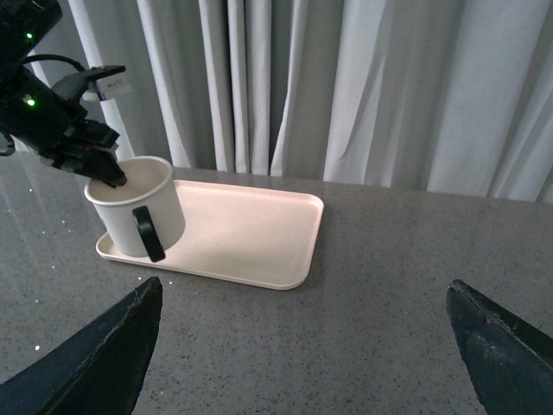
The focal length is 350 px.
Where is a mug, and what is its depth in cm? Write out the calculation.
Position in the image: (141, 211)
Edge pixels: (107, 230), (174, 190)
Span in pixels = sqrt((174 - 107)**2 + (230 - 190)**2) = 78 px
True span ~ 8.5 cm
Distance = focal length * true span / span in pixels = 350 * 8.5 / 78 = 38.1 cm
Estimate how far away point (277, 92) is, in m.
0.601
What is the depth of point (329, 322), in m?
0.386
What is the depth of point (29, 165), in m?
0.747
